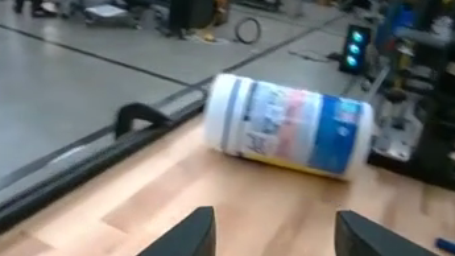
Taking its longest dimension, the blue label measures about 94 mm.
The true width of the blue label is 47 mm.
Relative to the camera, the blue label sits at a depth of 536 mm.
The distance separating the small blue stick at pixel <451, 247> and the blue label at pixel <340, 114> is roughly 200 mm.
